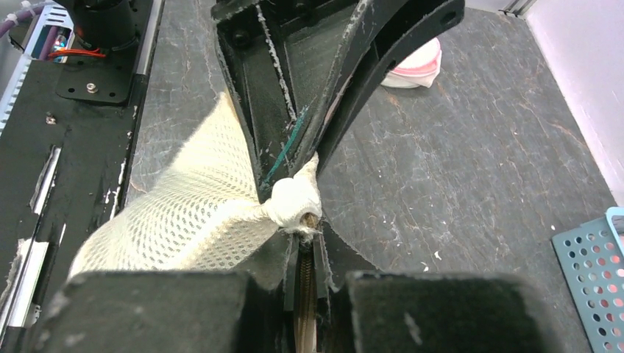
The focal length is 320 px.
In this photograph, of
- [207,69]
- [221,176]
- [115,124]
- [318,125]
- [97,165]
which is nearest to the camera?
[318,125]

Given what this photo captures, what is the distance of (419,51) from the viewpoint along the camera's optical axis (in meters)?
0.485

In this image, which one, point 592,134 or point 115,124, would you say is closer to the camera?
point 115,124

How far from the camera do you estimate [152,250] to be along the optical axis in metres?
0.135

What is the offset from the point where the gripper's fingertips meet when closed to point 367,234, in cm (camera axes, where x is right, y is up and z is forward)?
(6.8, -5.0, 22.2)

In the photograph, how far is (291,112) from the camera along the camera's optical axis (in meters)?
0.129

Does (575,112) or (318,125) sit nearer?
(318,125)

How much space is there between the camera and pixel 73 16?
1.090ft

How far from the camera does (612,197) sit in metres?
0.507

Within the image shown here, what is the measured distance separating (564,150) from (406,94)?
292mm

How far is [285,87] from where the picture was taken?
132 mm

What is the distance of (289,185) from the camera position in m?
0.120

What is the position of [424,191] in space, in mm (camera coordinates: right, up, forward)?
(151, -18, 419)

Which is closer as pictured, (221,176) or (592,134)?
(221,176)

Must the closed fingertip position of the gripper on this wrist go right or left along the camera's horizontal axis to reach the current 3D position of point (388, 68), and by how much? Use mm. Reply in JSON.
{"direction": "right", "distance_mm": 38}

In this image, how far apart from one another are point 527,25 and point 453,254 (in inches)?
22.87

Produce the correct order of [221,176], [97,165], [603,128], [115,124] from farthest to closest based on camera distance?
[603,128]
[115,124]
[97,165]
[221,176]

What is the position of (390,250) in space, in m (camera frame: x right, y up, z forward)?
(0.093, -0.085, 0.371)

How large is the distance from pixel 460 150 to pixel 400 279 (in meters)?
0.485

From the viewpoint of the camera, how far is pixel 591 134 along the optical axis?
1.834ft

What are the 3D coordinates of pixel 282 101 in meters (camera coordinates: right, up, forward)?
(-0.012, 0.032, 0.132)

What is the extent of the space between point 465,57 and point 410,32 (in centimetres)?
51.3

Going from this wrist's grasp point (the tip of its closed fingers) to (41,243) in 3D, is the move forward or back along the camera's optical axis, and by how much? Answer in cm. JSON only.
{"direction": "forward", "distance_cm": 13.6}

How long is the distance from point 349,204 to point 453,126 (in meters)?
0.229

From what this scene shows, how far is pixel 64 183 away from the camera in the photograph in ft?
1.020

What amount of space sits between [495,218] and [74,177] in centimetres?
50.4

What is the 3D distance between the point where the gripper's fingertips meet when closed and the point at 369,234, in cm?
23.9
